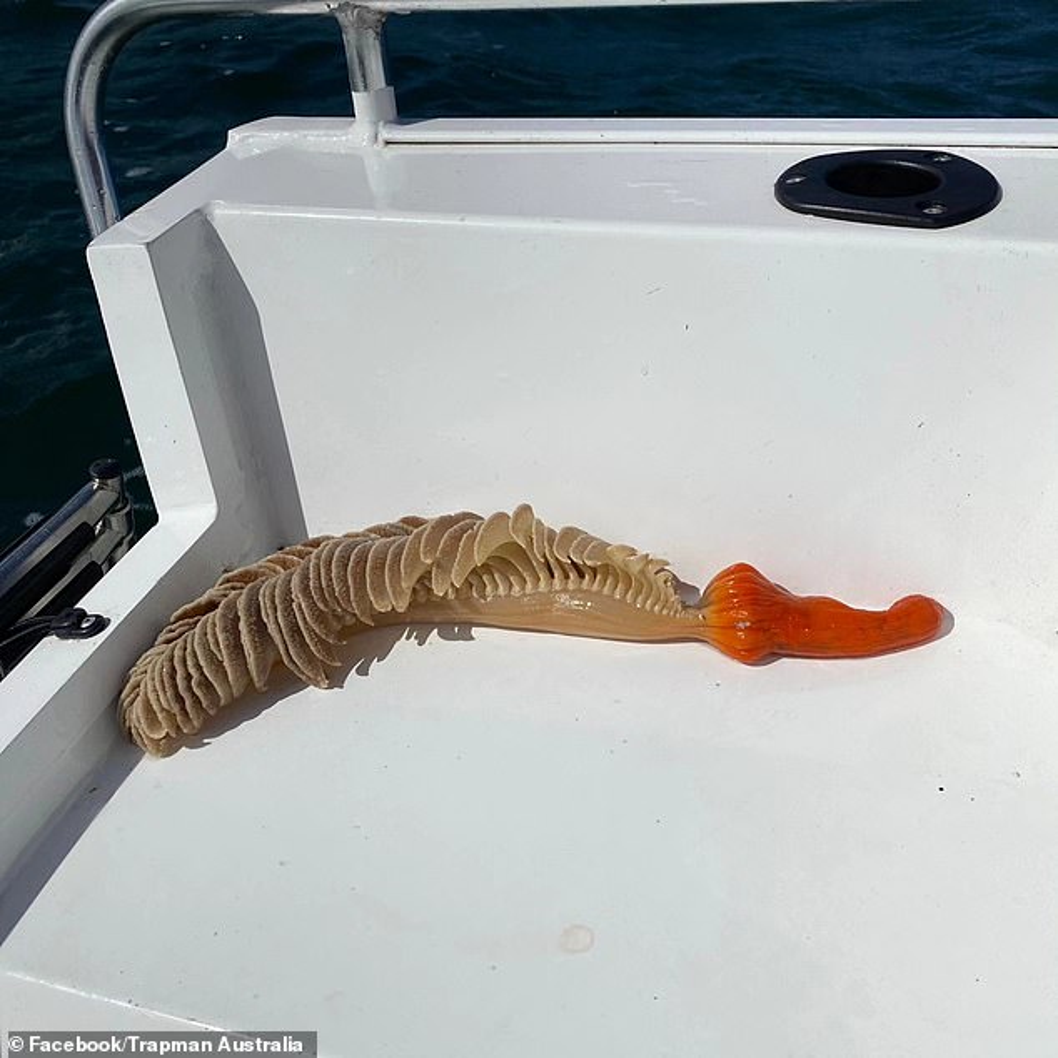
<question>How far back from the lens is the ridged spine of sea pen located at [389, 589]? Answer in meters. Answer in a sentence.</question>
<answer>In this image, the depth of the ridged spine of sea pen located at [389, 589] is roughly 0.844 m.</answer>
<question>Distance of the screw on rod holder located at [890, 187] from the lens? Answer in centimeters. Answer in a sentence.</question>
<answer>The camera is separated from the screw on rod holder located at [890, 187] by 85.3 cm.</answer>
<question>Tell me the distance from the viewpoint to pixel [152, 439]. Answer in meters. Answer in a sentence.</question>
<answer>From the viewpoint of this photo, pixel [152, 439] is 0.882 m away.</answer>
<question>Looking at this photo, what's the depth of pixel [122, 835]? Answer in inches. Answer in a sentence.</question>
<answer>In this image, the depth of pixel [122, 835] is roughly 30.7 in.</answer>
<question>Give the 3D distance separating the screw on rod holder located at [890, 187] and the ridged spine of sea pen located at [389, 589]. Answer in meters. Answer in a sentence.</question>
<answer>The 3D distance between the screw on rod holder located at [890, 187] and the ridged spine of sea pen located at [389, 589] comes to 0.297 m.</answer>
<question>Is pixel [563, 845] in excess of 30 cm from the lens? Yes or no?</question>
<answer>Yes.</answer>
